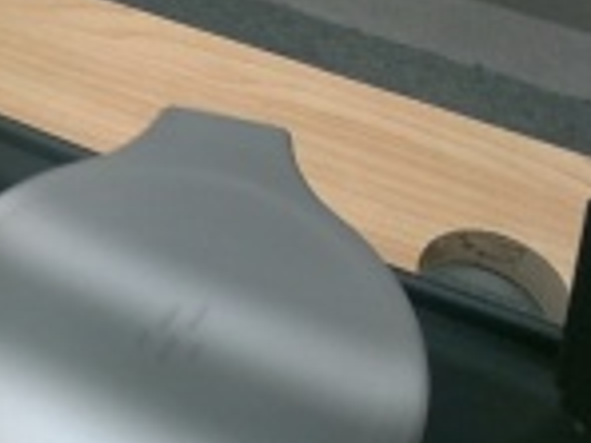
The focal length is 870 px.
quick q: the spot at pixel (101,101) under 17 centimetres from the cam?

no

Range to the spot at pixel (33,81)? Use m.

0.392 metres

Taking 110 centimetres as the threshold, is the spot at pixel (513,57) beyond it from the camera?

yes

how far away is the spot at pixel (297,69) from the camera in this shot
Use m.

0.432 metres

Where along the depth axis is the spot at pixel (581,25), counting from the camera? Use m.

1.793 metres

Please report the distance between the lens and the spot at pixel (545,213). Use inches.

15.3 inches

